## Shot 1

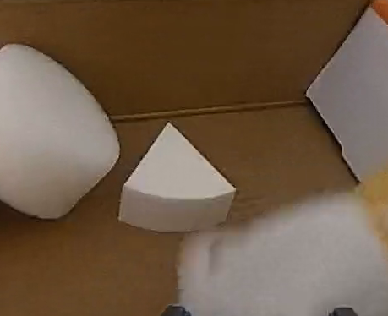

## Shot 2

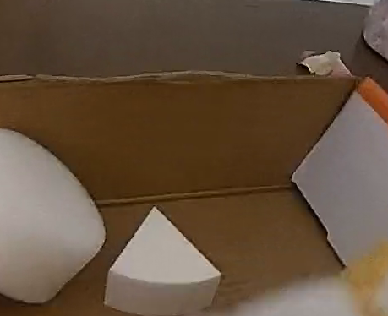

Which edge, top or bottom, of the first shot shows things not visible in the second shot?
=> Bottom
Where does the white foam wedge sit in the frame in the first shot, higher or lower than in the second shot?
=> Higher
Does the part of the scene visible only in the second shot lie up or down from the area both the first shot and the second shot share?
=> Up
